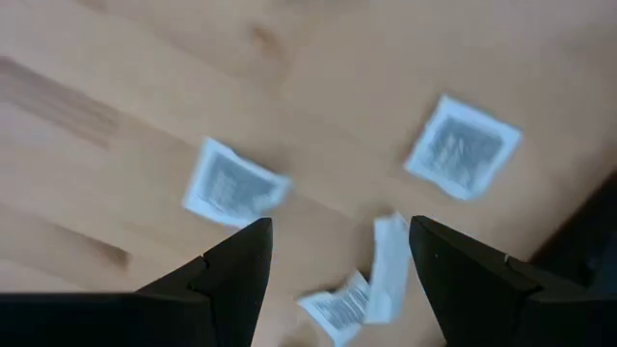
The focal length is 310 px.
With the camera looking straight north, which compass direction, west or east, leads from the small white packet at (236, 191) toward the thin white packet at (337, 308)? east
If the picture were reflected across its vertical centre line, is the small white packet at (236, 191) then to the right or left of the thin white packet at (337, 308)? right
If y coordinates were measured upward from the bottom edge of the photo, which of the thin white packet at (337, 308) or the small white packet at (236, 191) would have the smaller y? the thin white packet
